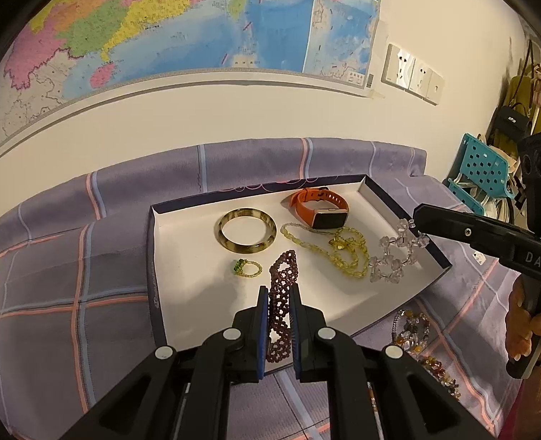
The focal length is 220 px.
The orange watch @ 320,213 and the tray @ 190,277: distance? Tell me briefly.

That's roughly 14.9 cm.

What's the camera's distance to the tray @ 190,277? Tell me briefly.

Close to 18.7 cm.

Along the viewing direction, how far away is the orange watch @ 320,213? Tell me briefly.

That's 23.5 cm.

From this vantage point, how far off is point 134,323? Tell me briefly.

14.4 cm.

